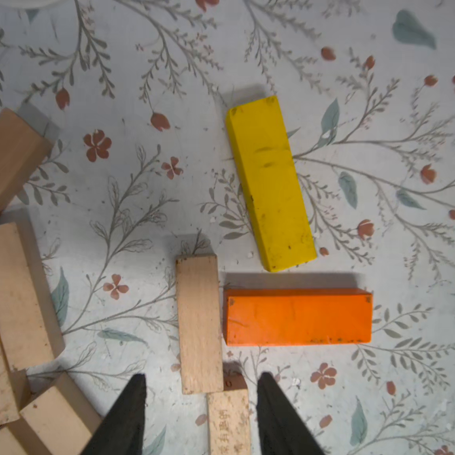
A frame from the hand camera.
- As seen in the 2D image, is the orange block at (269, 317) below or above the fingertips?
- above
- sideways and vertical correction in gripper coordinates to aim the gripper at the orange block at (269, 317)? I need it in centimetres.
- right by 4.0 cm and down by 2.1 cm
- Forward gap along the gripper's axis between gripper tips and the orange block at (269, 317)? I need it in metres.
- 0.055 m
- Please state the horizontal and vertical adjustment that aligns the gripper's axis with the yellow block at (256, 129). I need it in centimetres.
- right by 3.1 cm and up by 7.0 cm
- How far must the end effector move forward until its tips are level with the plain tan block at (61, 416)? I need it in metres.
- 0.028 m
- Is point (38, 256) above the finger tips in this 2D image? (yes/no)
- yes
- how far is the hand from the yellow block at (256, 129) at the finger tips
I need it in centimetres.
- 12.1 cm
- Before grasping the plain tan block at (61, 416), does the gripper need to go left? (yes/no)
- yes
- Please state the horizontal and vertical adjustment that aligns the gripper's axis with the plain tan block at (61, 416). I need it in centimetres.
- left by 7.7 cm and down by 6.3 cm
